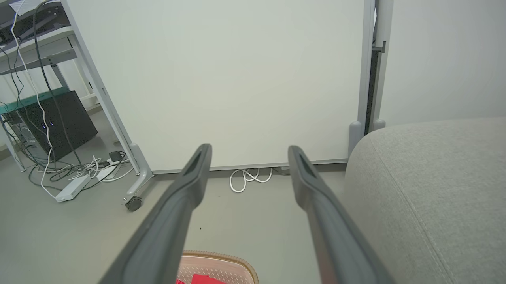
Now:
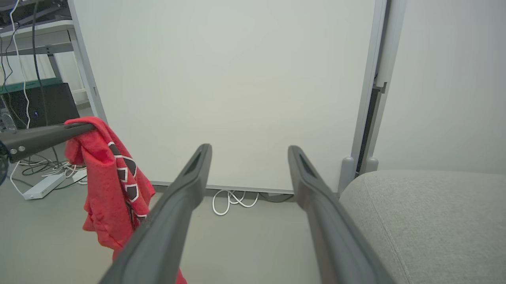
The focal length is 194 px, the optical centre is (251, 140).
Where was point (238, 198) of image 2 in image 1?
[254, 176]
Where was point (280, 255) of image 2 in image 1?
[298, 221]
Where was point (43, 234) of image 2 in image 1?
[81, 229]
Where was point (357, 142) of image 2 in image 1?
[362, 106]
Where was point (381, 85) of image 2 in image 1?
[380, 45]
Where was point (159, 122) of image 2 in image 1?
[169, 113]
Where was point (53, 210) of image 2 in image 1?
[86, 208]
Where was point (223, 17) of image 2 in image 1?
out of view
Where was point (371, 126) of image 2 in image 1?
[375, 88]
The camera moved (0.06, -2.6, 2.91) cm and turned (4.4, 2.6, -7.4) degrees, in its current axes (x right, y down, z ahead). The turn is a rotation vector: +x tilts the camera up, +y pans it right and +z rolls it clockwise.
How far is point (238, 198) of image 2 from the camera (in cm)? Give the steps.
Same point in image 1: (254, 176)
Lens distortion: small
With the camera's turn undone = (254, 176) rotated by (-4.4, -2.6, 7.4) degrees = (239, 191)
Disparity in y = 191 - 198 = -7 px, too small to triangulate
Estimated depth ≈ 87.4 cm
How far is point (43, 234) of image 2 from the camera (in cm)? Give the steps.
Same point in image 1: (81, 229)
Lens distortion: too large to triangulate
Estimated depth ≈ 71.8 cm
